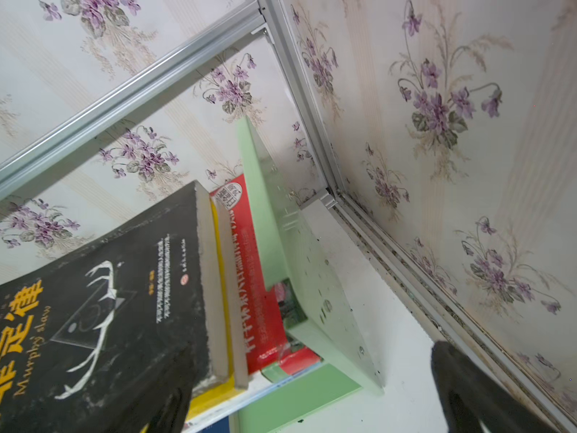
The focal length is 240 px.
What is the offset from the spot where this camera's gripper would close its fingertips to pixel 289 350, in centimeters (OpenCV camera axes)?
(-0.8, 2.4, 4.9)

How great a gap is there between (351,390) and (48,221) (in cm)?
63.1

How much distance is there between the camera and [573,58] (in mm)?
113

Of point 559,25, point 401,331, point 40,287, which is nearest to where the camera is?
point 559,25

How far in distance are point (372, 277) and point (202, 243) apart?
377 mm

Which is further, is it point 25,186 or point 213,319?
point 25,186

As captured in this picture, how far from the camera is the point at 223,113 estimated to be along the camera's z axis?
0.505 metres

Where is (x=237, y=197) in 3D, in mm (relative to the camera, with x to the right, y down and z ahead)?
(-48, -18, 244)

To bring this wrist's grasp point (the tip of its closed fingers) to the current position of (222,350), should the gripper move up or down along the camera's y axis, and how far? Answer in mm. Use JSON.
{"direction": "down", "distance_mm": 19}

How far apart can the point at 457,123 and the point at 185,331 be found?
0.257 meters

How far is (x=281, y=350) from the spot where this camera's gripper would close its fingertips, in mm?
57

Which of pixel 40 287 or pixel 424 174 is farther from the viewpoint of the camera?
pixel 424 174

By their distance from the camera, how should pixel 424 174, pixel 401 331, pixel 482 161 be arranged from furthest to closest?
pixel 401 331, pixel 424 174, pixel 482 161

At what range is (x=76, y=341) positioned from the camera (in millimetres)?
173

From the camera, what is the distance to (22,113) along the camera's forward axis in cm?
41.3

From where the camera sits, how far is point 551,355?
0.249 meters

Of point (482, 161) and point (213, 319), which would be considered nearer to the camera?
point (213, 319)

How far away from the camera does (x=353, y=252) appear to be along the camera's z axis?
507 mm

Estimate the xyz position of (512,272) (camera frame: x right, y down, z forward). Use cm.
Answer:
(23.6, 5.5, 23.5)

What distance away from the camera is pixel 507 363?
33.5 centimetres

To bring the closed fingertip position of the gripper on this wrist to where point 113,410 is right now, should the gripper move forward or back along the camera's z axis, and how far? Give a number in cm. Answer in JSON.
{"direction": "back", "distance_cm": 2.9}

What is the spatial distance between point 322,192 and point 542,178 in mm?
514

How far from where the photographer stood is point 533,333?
257 millimetres

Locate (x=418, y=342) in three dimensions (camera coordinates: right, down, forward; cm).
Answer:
(20.9, 18.9, 37.3)

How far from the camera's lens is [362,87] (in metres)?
0.308

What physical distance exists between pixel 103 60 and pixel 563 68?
54.4cm

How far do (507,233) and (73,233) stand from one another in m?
0.732
